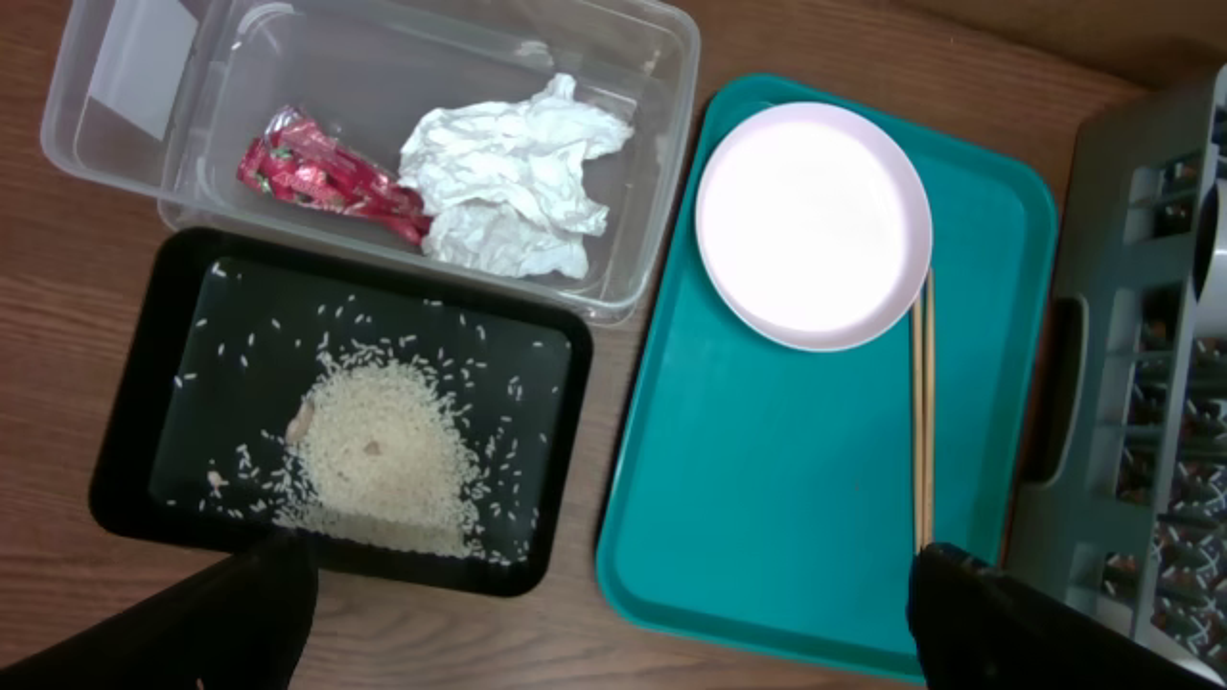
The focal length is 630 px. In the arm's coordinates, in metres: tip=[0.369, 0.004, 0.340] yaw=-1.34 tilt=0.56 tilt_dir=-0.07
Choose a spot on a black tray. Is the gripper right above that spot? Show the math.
Black tray: pixel (185, 418)
Where the gripper would land: (521, 433)
Error right in the picture ~ -0.216 m
Error up in the picture ~ 0.009 m
Picture right, in the arm's axes = (cos(yaw), sin(yaw)) = (cos(-1.34), sin(-1.34)) = (0.229, -0.973)
Picture up, in the arm's axes = (-sin(yaw), cos(yaw)) = (0.973, 0.229)
Move = error right * picture right + error up * picture up = -0.216 * (0.229, -0.973) + 0.009 * (0.973, 0.229) = (-0.041, 0.212) m
Goal = tip + move = (0.369, 0.004) + (-0.041, 0.212) = (0.328, 0.216) m
Length of the move = sqrt((-0.041)**2 + 0.212**2) = 0.216 m
Lined up (within 0.02 m)? 0.216 >= 0.02, so no
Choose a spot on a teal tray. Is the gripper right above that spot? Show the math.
Teal tray: pixel (756, 549)
Where the gripper would land: (521, 433)
Error right in the picture ~ 0.173 m
Error up in the picture ~ -0.086 m
Picture right, in the arm's axes = (cos(yaw), sin(yaw)) = (cos(-1.34), sin(-1.34)) = (0.229, -0.973)
Picture up, in the arm's axes = (-sin(yaw), cos(yaw)) = (0.973, 0.229)
Move = error right * picture right + error up * picture up = 0.173 * (0.229, -0.973) + (-0.086) * (0.973, 0.229) = (-0.044, -0.188) m
Goal = tip + move = (0.369, 0.004) + (-0.044, -0.188) = (0.325, -0.184) m
Length of the move = sqrt((-0.044)**2 + (-0.188)**2) = 0.193 m
Lined up (within 0.02 m)? 0.193 >= 0.02, so no
